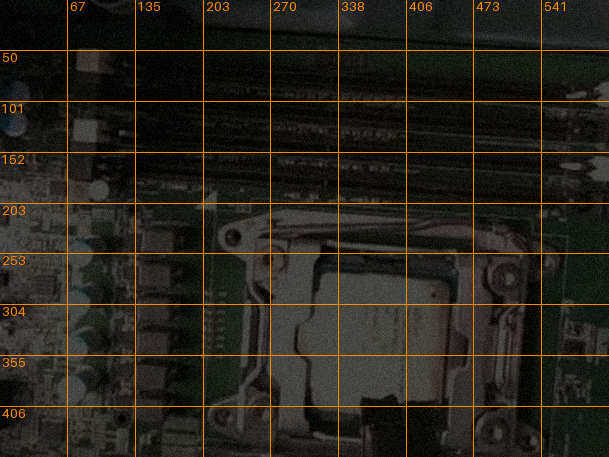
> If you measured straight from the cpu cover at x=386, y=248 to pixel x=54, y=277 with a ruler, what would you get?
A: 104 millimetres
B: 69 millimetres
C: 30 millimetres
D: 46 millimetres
A
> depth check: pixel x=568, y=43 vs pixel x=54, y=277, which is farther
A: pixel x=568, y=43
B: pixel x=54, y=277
B
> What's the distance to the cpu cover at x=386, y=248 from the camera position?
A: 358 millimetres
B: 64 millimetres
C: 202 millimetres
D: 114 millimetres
C
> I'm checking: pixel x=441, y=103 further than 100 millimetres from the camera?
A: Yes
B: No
A
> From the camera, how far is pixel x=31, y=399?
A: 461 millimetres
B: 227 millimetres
B
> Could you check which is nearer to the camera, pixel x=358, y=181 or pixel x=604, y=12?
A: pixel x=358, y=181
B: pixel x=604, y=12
B
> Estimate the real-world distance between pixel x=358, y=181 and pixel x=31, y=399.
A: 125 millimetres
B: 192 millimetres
A
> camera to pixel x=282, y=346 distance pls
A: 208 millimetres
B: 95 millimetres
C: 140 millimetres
A
